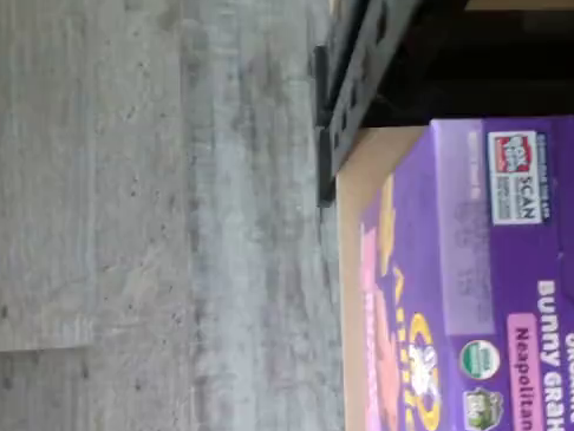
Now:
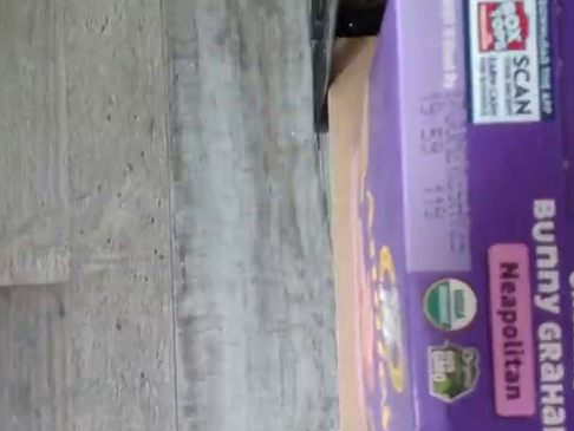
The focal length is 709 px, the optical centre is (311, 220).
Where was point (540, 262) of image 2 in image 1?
[544, 327]
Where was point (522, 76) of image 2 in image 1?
[528, 190]
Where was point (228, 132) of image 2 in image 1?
[240, 208]
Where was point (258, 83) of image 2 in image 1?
[267, 164]
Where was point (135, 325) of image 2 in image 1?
[153, 385]
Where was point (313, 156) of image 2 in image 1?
[316, 229]
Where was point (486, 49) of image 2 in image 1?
[501, 170]
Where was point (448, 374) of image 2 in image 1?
[479, 413]
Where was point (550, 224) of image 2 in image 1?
[551, 299]
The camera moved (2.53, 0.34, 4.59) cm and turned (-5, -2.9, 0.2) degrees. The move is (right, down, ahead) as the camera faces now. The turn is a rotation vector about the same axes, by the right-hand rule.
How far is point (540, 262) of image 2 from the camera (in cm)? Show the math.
In image 1: (544, 327)
Lens distortion: small
Without the rotation = (544, 327) rotated by (5, 2.9, -0.2) degrees = (582, 265)
Parallax in x = 582 - 540 = 42 px
Pixels from centre = 582 - 311 = 271 px
Depth = (focal length · move right - pixels from centre · move ahead) / parallax = (709 · 2.53 - 271 · 4.59) / 42 = (1793.77 - 1243.89) / 42 = 549.88 / 42 = 13.1 cm
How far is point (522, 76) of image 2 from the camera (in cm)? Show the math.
In image 1: (528, 190)
Lens distortion: small
Without the rotation = (528, 190) rotated by (5, 2.9, -0.2) degrees = (570, 126)
Parallax in y = 126 - 76 = 50 px
Pixels from centre = 126 - 220 = -94 px
Depth = (focal length · move down - pixels from centre · move ahead) / parallax = (709 · 0.34 - (-94) · 4.59) / 50 = (241.06 - (-431.46)) / 50 = 672.52 / 50 = 13.5 cm
